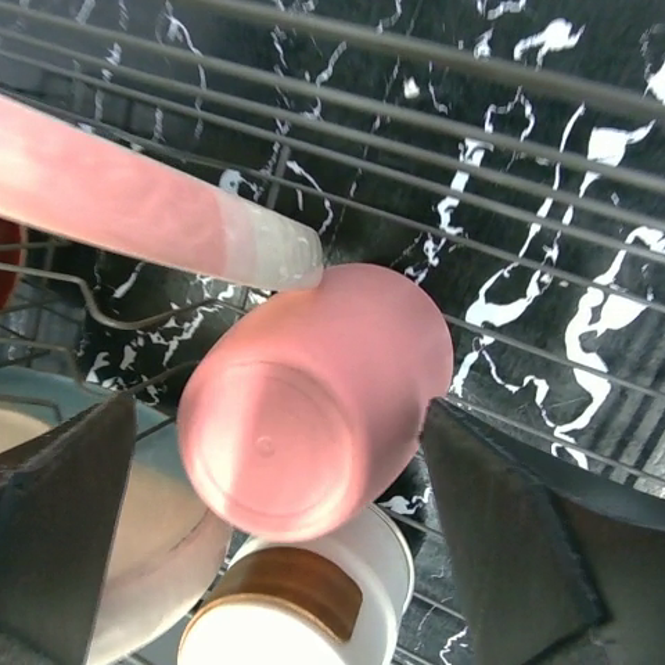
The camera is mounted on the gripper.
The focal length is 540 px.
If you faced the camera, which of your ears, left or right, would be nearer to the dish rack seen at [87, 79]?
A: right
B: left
A
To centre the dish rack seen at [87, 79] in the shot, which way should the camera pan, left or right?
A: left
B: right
A
